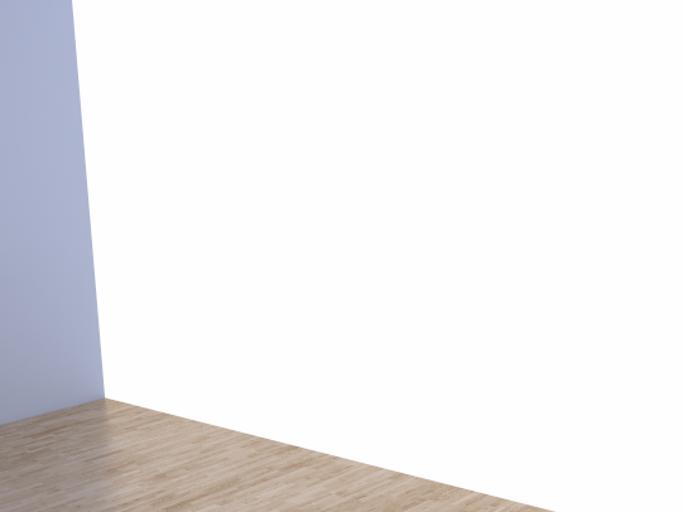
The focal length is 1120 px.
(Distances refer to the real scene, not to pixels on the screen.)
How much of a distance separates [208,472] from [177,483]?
167mm

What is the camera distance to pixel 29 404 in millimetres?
5600

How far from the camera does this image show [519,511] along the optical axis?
13.3 feet

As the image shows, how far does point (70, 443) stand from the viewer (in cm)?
515

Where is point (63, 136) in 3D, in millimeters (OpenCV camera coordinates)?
(-1341, -572, 5647)

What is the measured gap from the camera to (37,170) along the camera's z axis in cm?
556

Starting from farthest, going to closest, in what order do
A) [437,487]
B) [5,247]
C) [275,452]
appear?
[5,247] → [275,452] → [437,487]

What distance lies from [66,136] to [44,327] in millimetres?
937

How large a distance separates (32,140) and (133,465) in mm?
1714

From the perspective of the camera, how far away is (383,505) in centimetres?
419

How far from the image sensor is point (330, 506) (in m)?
4.21

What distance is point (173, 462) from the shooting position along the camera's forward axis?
4813mm

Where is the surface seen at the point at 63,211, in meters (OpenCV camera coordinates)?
(-1.35, -0.21, 5.67)

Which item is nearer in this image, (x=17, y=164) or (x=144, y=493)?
(x=144, y=493)

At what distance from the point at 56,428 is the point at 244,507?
1.52m

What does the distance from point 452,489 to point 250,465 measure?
35.7 inches

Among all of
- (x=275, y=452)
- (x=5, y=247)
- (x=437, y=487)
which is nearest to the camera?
(x=437, y=487)

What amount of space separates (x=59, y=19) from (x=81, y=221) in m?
0.97

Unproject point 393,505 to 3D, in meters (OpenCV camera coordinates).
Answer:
(0.19, 0.94, 4.19)

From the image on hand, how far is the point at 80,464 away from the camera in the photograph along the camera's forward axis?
4.83 metres

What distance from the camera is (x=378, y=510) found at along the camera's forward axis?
13.6 feet

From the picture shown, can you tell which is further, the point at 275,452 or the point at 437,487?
the point at 275,452
